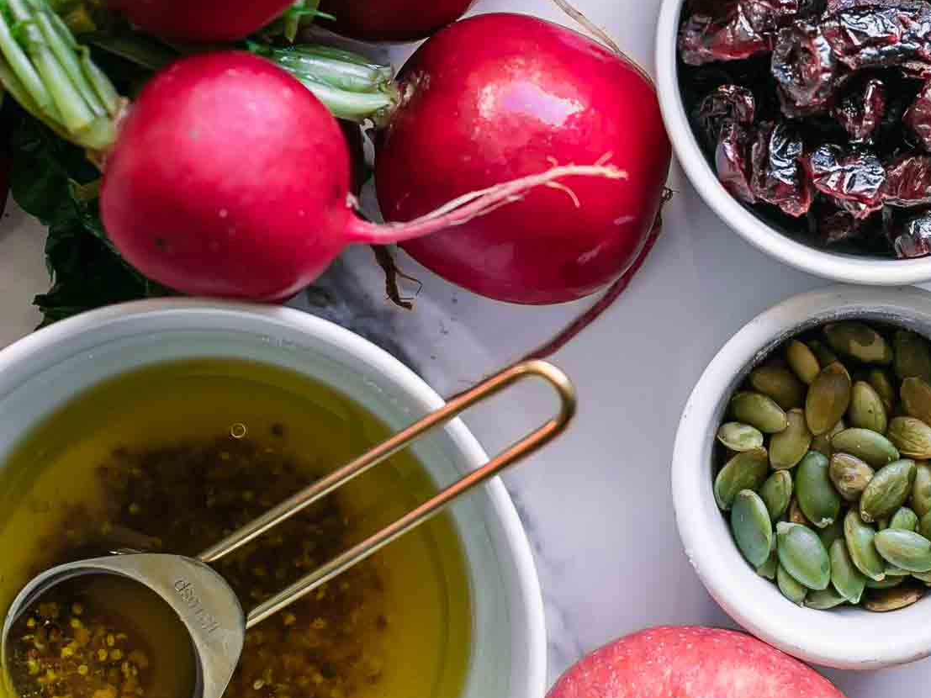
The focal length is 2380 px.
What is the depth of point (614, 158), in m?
0.463
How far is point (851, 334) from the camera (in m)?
0.475
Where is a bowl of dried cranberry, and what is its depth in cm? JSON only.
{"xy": [889, 52], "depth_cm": 45.2}
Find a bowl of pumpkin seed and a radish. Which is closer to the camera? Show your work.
Bowl of pumpkin seed: pixel (864, 474), depth ≈ 47.5 cm
Radish: pixel (254, 184), depth ≈ 41.4 cm
Comparison: 41.4 < 47.5
Answer: radish
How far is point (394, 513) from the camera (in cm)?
48.3
